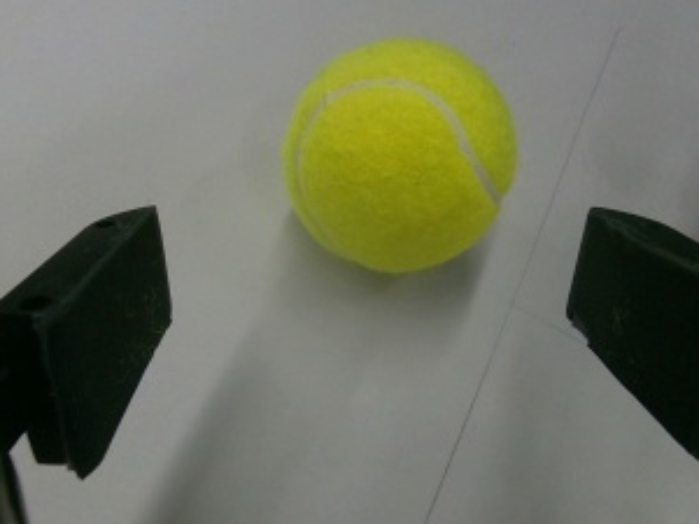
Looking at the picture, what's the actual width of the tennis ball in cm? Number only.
6
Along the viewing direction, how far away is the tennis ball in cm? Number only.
12
